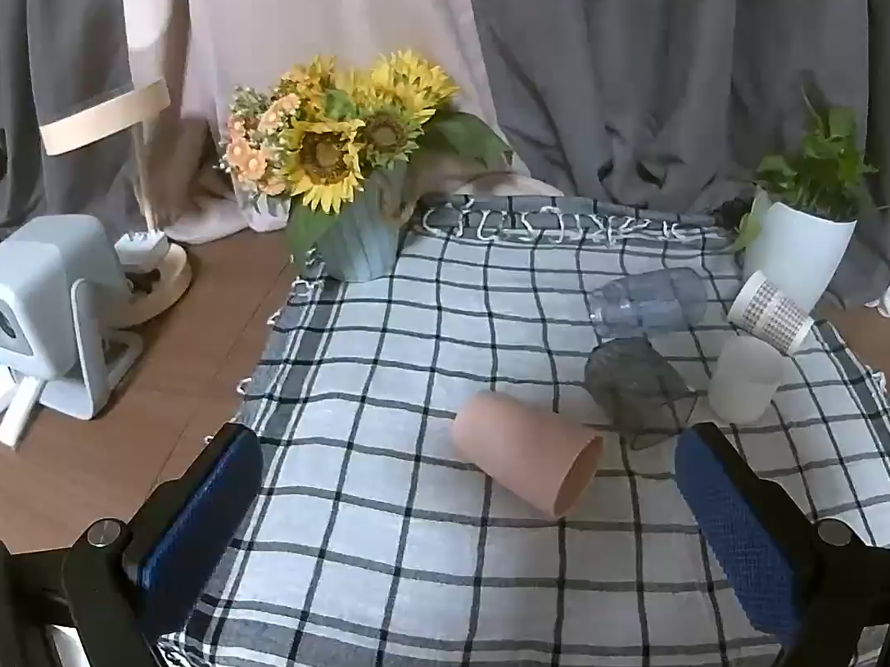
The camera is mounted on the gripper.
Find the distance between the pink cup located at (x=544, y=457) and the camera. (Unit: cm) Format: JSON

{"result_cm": 33.6}

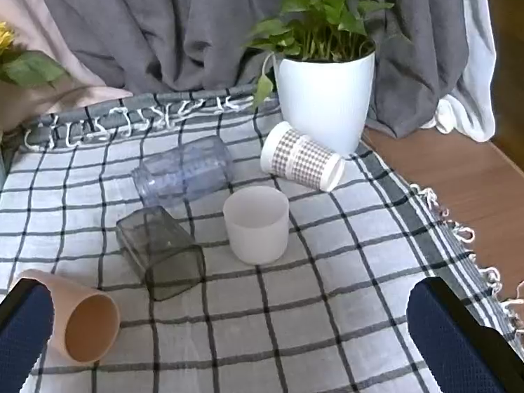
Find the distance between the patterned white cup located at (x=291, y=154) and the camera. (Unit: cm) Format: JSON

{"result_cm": 54.0}

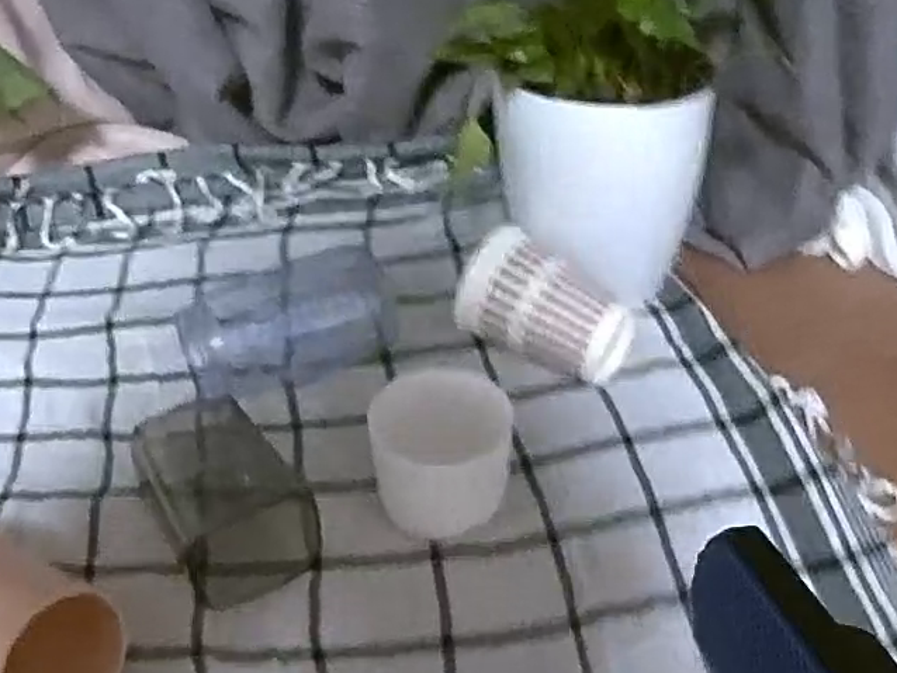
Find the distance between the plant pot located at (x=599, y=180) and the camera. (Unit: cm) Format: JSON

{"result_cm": 48.8}

